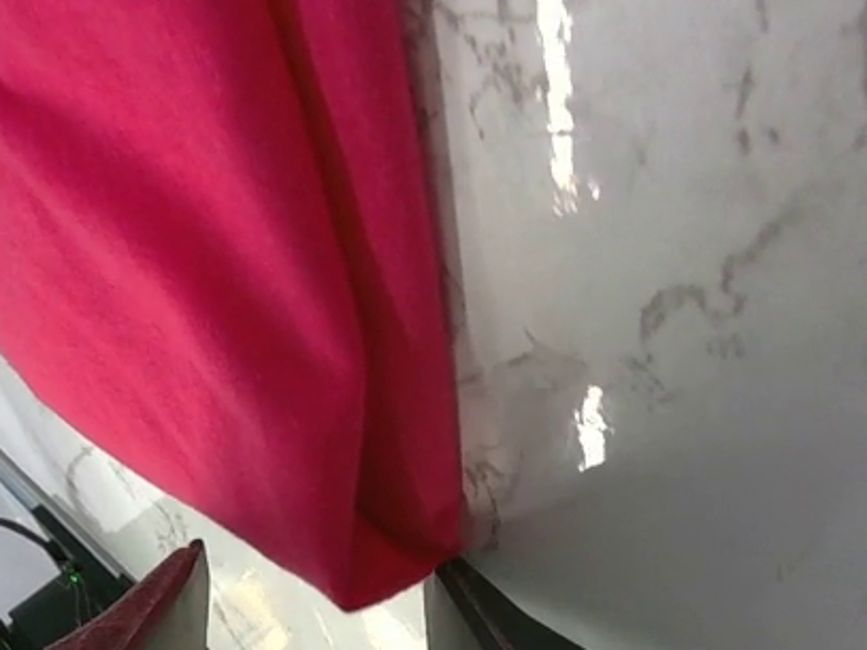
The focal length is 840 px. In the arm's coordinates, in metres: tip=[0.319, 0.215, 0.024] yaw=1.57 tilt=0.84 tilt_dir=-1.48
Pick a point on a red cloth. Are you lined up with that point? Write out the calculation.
Red cloth: at (143, 139)
Going straight down, the gripper lands at: (386, 507)
Gap right in the picture ≈ -0.023 m
Gap up in the picture ≈ 0.077 m
Picture right, in the arm's axes = (cos(yaw), sin(yaw)) = (cos(1.57), sin(1.57)) = (0.001, 1.000)
Picture up, in the arm's axes = (-sin(yaw), cos(yaw)) = (-1.000, 0.001)
Move = gap right · picture right + gap up · picture up = -0.023 · (0.001, 1.000) + 0.077 · (-1.000, 0.001) = (-0.077, -0.023) m
Target = tip + move = (0.319, 0.215) + (-0.077, -0.023) = (0.242, 0.192) m
Distance to move = √((-0.077)² + (-0.023)²) = 0.080 m
Lined up (within 0.02 m)? 0.080 ≥ 0.02, so no
